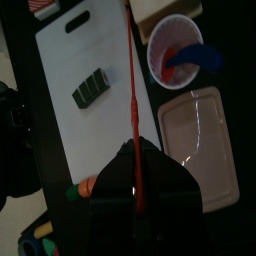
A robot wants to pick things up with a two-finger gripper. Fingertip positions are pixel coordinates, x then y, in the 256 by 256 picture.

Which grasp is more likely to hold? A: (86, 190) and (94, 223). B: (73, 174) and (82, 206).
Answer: B

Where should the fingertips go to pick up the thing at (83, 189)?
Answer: [[83, 171], [84, 201]]

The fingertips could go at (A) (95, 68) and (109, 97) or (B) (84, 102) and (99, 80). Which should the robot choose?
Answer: A

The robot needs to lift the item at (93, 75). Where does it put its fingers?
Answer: [[95, 68], [108, 97]]

